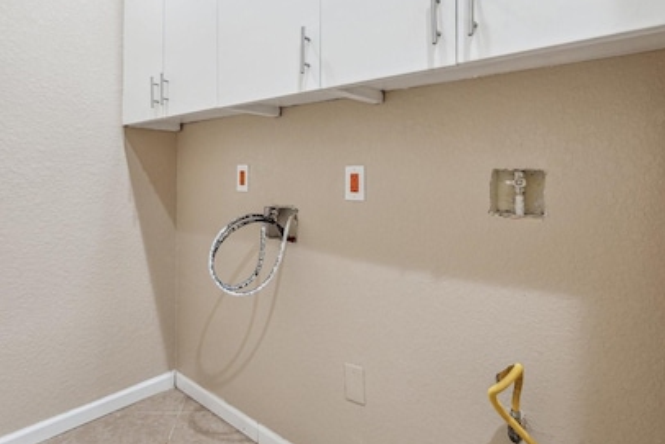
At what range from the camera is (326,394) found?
1590 mm

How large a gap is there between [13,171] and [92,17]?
2.55 feet

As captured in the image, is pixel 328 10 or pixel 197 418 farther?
pixel 197 418

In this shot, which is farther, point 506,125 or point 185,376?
point 185,376

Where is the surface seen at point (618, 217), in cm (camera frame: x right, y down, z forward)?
(62, -2, 104)

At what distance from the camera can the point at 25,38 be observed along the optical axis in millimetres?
1489

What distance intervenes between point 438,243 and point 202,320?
1.30 m

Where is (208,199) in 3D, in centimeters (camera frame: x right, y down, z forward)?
(-61, -11, 196)

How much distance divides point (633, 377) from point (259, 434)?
4.34 feet

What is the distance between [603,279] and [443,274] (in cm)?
37

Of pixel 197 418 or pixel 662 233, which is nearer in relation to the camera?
pixel 662 233

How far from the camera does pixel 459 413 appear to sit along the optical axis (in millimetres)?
1299

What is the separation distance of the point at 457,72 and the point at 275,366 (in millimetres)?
1283

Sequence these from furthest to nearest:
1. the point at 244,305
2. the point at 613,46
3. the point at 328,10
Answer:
the point at 244,305 > the point at 328,10 > the point at 613,46

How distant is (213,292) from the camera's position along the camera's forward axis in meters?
1.98

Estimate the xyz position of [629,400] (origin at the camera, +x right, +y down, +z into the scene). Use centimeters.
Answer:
(63, 38, 107)

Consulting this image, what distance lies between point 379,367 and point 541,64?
0.99 metres

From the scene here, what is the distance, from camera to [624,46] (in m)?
0.91

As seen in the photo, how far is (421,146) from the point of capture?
50.5 inches

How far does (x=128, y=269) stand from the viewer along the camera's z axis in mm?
1962

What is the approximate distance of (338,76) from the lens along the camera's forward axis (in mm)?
1105

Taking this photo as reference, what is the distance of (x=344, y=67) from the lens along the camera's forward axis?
109cm

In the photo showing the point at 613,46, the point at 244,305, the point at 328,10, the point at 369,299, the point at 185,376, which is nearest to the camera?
the point at 613,46
